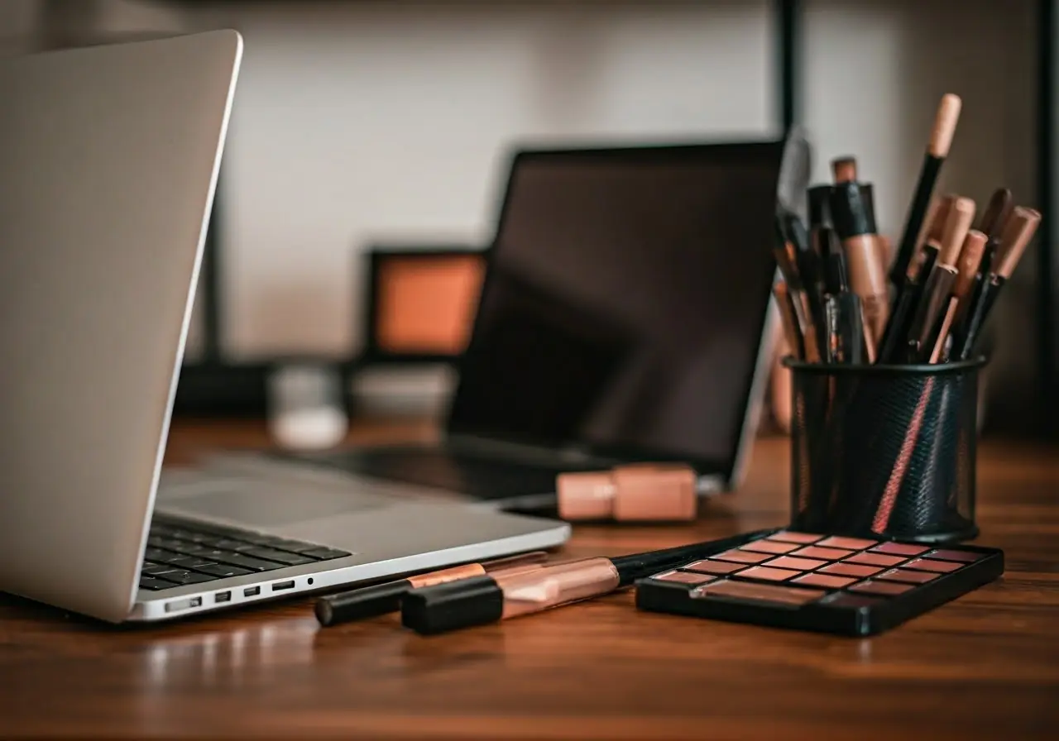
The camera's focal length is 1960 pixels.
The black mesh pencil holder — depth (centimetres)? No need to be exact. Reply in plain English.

The black mesh pencil holder has a depth from the camera of 96 cm.

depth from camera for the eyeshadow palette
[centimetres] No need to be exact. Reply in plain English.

The estimated depth of the eyeshadow palette from the camera is 85 cm.

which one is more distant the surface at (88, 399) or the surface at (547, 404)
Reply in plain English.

Of the two, the surface at (88, 399) and the surface at (547, 404), the farther is the surface at (547, 404).

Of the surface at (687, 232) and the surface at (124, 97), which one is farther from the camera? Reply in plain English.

When the surface at (124, 97) and the surface at (687, 232) are compared by camera distance, the farther is the surface at (687, 232).

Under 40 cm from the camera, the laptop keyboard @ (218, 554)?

No

